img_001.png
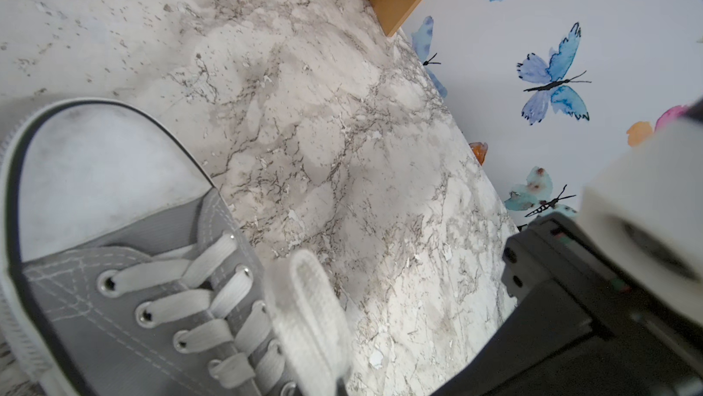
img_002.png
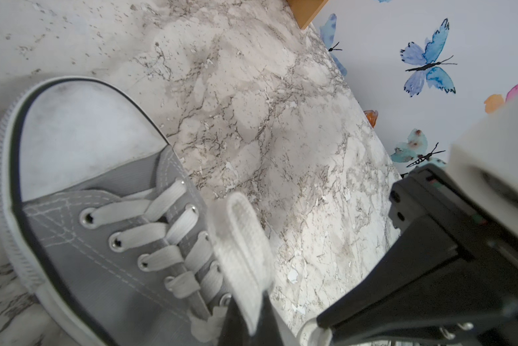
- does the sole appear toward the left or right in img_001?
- left
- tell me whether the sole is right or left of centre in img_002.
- left
